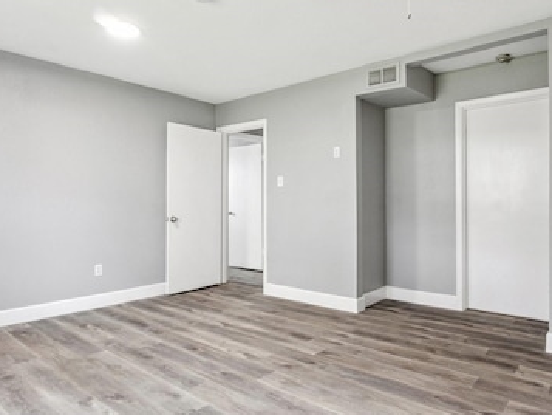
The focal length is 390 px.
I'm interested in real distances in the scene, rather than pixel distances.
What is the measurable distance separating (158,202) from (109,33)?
81.6 inches

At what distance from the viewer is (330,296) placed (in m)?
4.23

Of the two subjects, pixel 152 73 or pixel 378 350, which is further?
pixel 152 73

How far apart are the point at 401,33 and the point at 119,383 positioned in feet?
10.7

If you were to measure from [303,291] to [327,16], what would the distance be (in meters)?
2.85

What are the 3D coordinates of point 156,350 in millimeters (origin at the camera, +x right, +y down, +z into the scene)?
(-889, 1070, 3040)

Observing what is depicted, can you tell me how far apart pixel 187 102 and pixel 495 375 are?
14.3 feet

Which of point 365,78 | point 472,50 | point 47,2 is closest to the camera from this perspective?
point 47,2

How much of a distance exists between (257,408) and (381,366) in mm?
972

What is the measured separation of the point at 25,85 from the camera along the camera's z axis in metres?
3.75

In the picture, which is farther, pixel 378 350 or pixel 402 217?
pixel 402 217

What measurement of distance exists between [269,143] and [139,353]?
2765 millimetres

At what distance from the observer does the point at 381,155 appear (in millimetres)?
4476

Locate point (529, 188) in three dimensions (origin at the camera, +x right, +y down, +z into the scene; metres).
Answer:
(2.40, -0.19, 3.64)

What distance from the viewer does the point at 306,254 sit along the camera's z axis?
4.45m

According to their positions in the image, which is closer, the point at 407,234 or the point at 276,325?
the point at 276,325

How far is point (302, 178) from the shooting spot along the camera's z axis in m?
4.49

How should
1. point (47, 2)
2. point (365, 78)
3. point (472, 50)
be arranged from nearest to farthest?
point (47, 2)
point (472, 50)
point (365, 78)

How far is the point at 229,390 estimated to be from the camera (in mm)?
2388

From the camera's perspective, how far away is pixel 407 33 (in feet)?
10.3

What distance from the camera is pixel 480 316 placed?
3.78m

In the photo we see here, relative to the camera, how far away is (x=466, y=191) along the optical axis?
4.01 metres

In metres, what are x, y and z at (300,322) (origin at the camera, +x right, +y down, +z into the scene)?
(0.24, 1.06, 3.70)
